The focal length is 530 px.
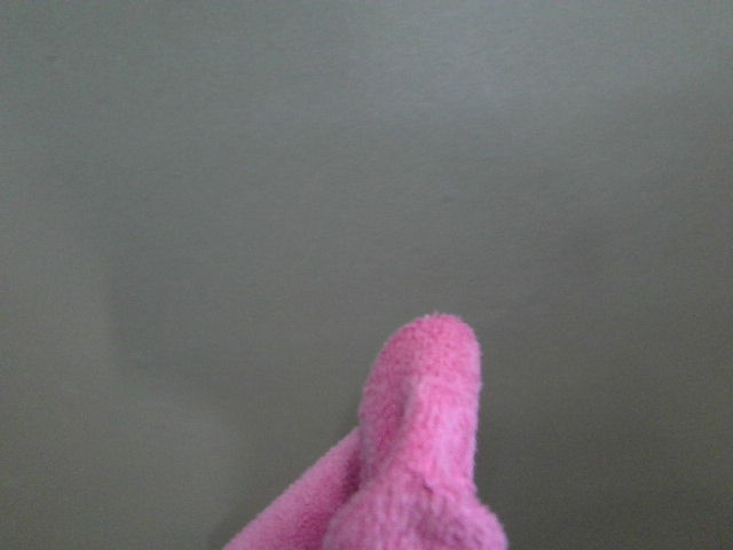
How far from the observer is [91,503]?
0.213m

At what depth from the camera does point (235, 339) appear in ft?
0.679

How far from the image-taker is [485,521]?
0.092 m

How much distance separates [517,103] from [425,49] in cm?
4.0

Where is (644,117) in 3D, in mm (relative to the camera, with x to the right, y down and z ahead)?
(102, -58, 195)

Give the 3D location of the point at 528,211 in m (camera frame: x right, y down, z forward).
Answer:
(0.060, -0.023, 0.199)

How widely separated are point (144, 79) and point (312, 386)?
13.5 cm

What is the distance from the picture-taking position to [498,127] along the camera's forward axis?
0.198m

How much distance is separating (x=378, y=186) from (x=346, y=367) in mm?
71

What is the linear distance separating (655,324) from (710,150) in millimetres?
67

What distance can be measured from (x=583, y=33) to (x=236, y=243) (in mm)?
152

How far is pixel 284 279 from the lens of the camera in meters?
0.205

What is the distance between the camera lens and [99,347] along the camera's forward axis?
210mm

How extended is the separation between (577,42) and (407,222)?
9.1 centimetres

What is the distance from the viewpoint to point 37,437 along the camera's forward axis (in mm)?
213

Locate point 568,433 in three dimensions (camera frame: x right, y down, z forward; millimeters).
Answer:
(76, 61, 202)

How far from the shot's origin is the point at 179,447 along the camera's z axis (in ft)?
0.690

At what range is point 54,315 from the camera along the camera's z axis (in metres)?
0.210
